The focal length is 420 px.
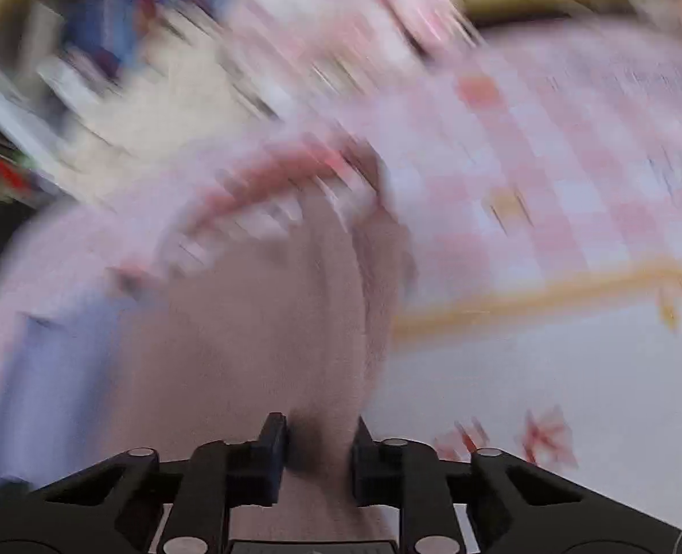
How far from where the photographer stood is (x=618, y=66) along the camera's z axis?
0.279 meters

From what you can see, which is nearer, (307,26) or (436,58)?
(307,26)

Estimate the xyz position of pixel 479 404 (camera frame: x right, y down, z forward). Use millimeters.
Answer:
(62, 55, 176)

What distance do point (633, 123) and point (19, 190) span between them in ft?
2.770

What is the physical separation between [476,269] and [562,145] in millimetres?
118

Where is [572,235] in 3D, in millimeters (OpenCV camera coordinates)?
(125, -25, 208)

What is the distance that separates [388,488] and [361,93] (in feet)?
1.181

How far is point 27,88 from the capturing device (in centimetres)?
45.1

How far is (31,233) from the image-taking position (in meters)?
0.581

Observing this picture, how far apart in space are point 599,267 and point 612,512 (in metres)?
0.166

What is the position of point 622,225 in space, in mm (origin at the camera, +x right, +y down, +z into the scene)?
(155, -32, 199)

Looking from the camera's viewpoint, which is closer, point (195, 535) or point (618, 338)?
point (195, 535)

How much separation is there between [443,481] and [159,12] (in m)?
0.571

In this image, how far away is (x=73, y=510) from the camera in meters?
0.054

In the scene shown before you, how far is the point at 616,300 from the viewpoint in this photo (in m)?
0.178

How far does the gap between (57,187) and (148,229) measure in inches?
16.25

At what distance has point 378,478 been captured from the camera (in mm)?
88

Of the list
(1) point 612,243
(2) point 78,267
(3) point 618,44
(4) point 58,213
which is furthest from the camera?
(4) point 58,213

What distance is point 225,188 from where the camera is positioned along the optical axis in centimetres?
36.6

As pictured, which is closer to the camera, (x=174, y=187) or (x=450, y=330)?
(x=450, y=330)

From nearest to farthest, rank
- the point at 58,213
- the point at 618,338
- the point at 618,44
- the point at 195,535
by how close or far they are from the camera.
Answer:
the point at 195,535, the point at 618,338, the point at 618,44, the point at 58,213

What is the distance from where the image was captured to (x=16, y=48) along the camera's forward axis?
1.499 ft

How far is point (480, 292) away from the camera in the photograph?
0.691 ft
